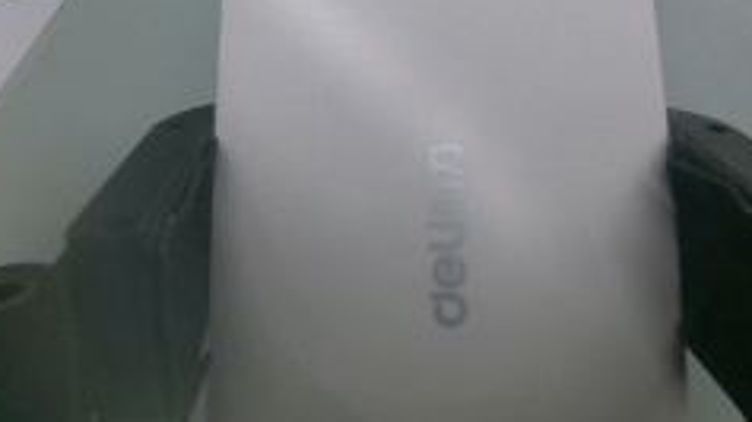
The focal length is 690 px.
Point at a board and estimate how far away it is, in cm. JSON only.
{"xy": [442, 68], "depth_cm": 9.1}
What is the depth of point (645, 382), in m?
0.083
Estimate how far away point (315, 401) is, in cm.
8.2
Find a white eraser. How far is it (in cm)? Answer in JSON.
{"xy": [439, 125], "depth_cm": 8.9}
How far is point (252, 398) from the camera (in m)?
0.083
